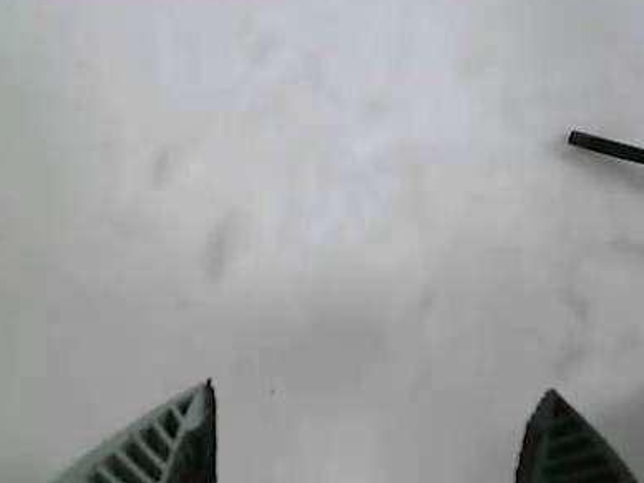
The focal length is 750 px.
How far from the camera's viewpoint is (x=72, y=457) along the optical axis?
0.168 m

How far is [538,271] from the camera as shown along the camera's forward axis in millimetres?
179

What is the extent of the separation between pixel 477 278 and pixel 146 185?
8.5 cm

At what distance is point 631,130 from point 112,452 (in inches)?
5.75

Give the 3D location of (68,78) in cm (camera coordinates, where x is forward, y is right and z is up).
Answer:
(20.1, -6.9, 4.4)

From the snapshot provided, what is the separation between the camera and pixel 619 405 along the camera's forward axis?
168 millimetres

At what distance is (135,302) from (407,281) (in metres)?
0.066

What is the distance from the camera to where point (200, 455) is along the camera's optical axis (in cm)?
11.3

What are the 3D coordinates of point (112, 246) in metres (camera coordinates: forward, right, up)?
(0.185, -0.053, -0.001)

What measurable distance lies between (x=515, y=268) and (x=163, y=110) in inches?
3.84

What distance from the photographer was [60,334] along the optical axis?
0.585ft

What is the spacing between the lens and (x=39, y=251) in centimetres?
18.5

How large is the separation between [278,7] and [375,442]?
11.7 cm

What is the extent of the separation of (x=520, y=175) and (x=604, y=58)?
1.49 inches

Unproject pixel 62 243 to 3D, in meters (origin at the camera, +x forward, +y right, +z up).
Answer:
(0.186, -0.066, 0.000)

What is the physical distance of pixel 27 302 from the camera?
0.181 metres

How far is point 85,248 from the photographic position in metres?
0.185

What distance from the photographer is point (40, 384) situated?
174mm
